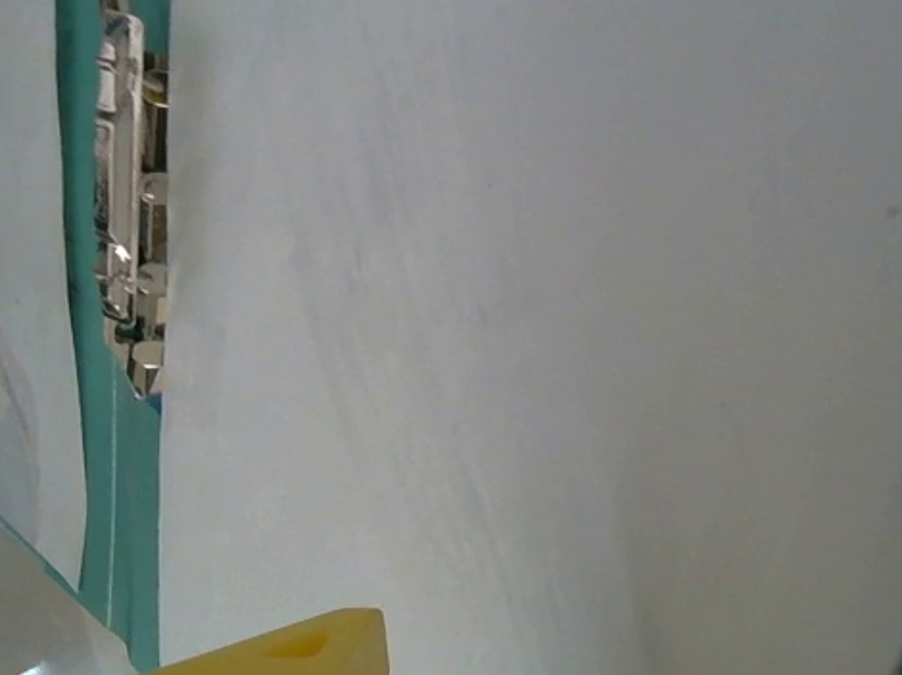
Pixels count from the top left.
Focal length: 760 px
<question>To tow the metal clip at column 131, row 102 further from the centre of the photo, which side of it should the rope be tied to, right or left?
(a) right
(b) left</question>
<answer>(b) left</answer>
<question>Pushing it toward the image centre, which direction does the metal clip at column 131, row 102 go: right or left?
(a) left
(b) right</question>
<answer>(b) right</answer>
